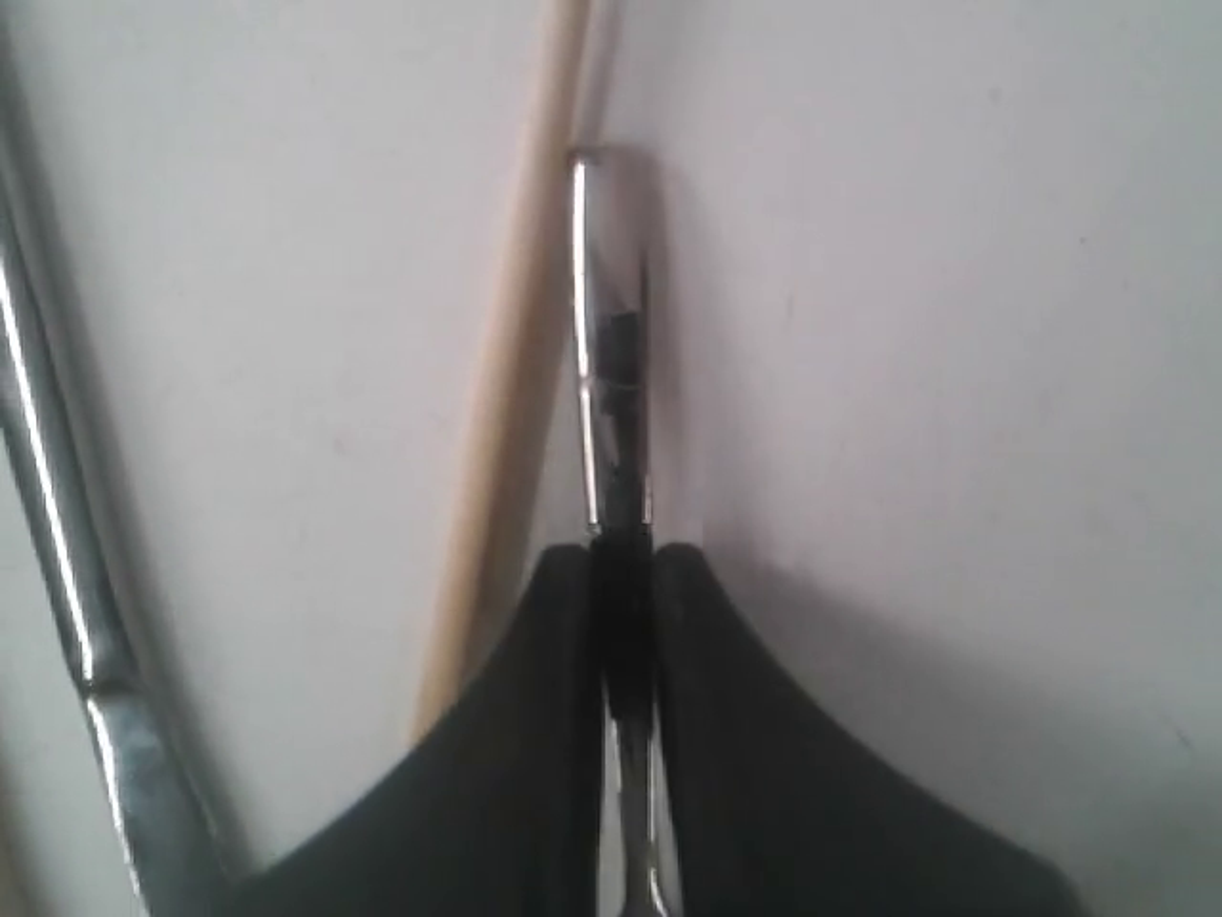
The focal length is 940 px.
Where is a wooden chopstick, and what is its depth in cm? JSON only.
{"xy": [506, 381], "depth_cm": 13.1}
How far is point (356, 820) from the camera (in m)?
0.073
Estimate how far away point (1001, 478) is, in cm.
12.9
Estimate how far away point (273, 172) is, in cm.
13.4
